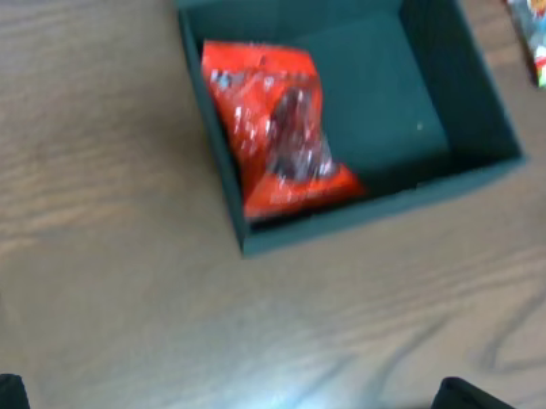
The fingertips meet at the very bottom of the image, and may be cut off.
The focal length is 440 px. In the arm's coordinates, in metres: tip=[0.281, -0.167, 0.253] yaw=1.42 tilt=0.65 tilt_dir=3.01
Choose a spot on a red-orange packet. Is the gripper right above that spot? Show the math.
Red-orange packet: pixel (259, 76)
Spot straight below the gripper: (228, 349)
Gap right in the picture ≈ 0.023 m
Gap up in the picture ≈ 0.207 m
Picture right, in the arm's axes = (cos(yaw), sin(yaw)) = (cos(1.42), sin(1.42)) = (0.150, 0.989)
Picture up, in the arm's axes = (-sin(yaw), cos(yaw)) = (-0.989, 0.150)
Move = gap right · picture right + gap up · picture up = 0.023 · (0.150, 0.989) + 0.207 · (-0.989, 0.150) = (-0.201, 0.054) m
Target = tip + move = (0.281, -0.167) + (-0.201, 0.054) = (0.080, -0.113) m
Distance to move = √((-0.201)² + 0.054²) = 0.208 m
Lined up (within 0.02 m)? 0.208 ≥ 0.02, so no
